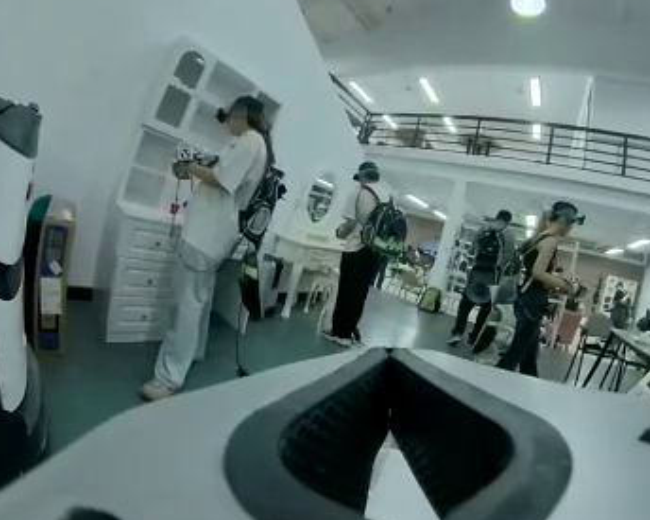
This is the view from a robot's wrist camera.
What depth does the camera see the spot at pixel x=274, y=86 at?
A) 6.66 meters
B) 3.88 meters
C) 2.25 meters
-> C)
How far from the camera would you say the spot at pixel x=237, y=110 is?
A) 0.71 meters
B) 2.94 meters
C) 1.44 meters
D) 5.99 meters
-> C)
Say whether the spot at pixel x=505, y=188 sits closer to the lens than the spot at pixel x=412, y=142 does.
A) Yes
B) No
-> A)
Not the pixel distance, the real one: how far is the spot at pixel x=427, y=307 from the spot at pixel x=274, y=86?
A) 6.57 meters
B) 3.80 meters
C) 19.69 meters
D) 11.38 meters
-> B)
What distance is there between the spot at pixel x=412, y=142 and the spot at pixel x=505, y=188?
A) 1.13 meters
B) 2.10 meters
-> B)
